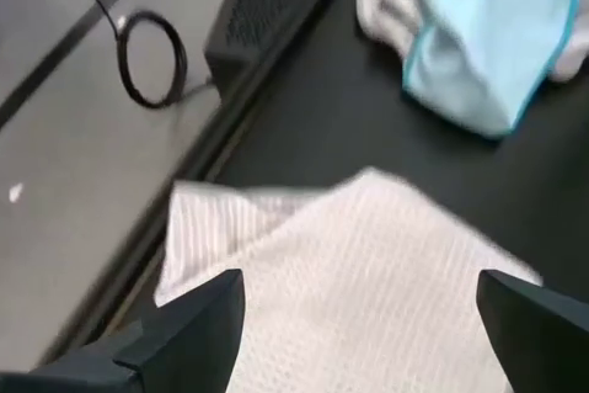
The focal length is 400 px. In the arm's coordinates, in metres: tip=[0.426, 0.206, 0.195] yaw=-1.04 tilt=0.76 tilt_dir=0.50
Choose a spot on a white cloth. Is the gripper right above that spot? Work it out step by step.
White cloth: pixel (368, 367)
Going straight down, the gripper lands at: (336, 359)
Offset right in the image ≈ 0.022 m
Offset up in the image ≈ -0.006 m
Image right, in the arm's axes = (cos(yaw), sin(yaw)) = (cos(-1.04), sin(-1.04)) = (0.506, -0.862)
Image up, in the arm's axes = (-sin(yaw), cos(yaw)) = (0.862, 0.506)
Move = offset right × image right + offset up × image up = 0.022 × (0.506, -0.862) + (-0.006) × (0.862, 0.506) = (0.006, -0.022) m
New position = tip + move = (0.426, 0.206) + (0.006, -0.022) = (0.432, 0.184) m
Distance to move = √(0.006² + (-0.022)²) = 0.023 m
Lined up (within 0.02 m)? 0.023 ≥ 0.02, so no
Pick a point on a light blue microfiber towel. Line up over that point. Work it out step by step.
Light blue microfiber towel: pixel (488, 43)
Going straight down, the gripper lands at: (336, 359)
Offset right in the image ≈ 0.123 m
Offset up in the image ≈ 0.234 m
Image right, in the arm's axes = (cos(yaw), sin(yaw)) = (cos(-1.04), sin(-1.04)) = (0.506, -0.862)
Image up, in the arm's axes = (-sin(yaw), cos(yaw)) = (0.862, 0.506)
Move = offset right × image right + offset up × image up = 0.123 × (0.506, -0.862) + 0.234 × (0.862, 0.506) = (0.264, 0.012) m
New position = tip + move = (0.426, 0.206) + (0.264, 0.012) = (0.690, 0.218) m
Distance to move = √(0.264² + 0.012²) = 0.264 m
Lined up before moving (within 0.02 m)? 0.264 ≥ 0.02, so no
